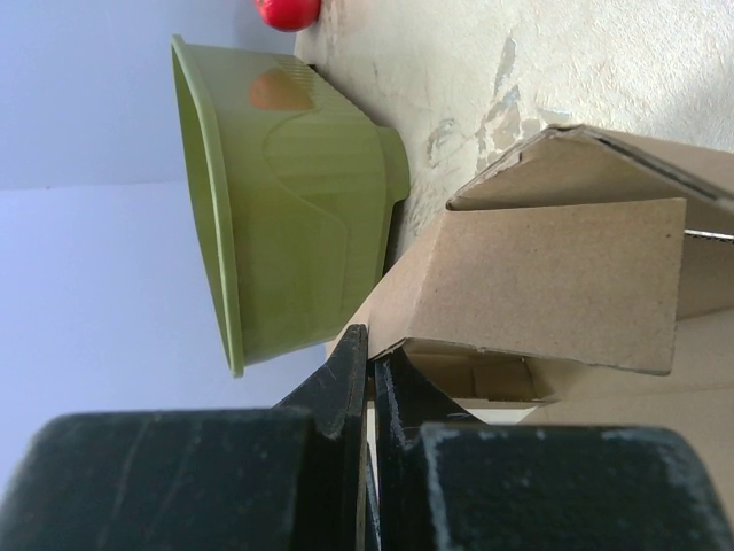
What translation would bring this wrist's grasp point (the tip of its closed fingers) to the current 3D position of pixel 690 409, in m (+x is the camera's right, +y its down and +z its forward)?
(0.139, 0.037, 0.045)

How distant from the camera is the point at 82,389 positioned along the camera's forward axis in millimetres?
654

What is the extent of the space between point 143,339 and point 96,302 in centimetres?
9.6

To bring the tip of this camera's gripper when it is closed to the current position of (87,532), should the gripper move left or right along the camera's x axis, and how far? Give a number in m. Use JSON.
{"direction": "left", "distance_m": 0.017}

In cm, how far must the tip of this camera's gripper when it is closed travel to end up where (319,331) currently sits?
29.7

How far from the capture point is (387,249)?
18.17 inches

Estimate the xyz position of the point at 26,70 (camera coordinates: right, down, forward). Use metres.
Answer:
(-0.440, -0.267, 0.562)

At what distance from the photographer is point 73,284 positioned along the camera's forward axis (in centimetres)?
70.9

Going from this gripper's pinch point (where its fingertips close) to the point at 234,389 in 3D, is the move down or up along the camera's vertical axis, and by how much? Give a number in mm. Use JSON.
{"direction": "down", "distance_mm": 152}

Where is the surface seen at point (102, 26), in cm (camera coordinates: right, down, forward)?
(-33.4, -31.1, 54.3)

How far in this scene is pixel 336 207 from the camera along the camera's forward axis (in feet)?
1.202

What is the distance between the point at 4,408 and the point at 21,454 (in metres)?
0.070

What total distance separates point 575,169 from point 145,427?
75 mm

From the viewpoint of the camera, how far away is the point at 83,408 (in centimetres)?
64.5

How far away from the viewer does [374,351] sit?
117 mm

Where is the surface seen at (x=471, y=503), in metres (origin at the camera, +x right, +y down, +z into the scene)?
(0.006, 0.015, 0.030)

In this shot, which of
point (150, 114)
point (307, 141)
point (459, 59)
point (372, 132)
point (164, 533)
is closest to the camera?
point (164, 533)

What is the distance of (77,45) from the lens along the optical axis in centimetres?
55.4

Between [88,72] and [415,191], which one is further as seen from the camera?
[88,72]

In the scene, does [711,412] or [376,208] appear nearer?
[711,412]

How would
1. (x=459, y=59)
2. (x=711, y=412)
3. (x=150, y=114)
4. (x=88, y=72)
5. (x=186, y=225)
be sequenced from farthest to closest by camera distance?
(x=186, y=225), (x=150, y=114), (x=88, y=72), (x=459, y=59), (x=711, y=412)

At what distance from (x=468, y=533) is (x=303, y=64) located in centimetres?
57.9

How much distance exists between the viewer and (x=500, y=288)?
8.7cm

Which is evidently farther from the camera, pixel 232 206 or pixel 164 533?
pixel 232 206

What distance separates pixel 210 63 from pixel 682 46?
0.394 meters

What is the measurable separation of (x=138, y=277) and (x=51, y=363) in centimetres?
17.6

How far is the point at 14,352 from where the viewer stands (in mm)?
647
